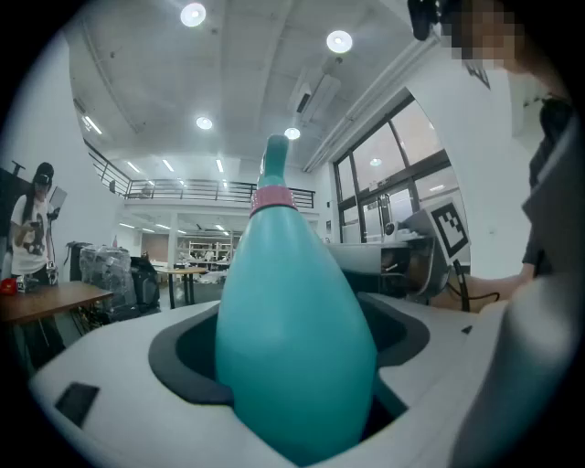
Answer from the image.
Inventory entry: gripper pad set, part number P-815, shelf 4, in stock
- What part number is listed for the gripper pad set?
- P-815
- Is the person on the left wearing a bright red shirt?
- No, the person on the left is wearing a white shirt with a dark print.
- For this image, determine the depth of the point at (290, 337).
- 0.044 m.
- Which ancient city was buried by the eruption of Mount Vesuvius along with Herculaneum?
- Pompeii
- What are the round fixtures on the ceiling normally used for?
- Lighting the room
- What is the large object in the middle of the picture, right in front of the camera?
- It is a teal toy bowling pin with a pink band around its neck.
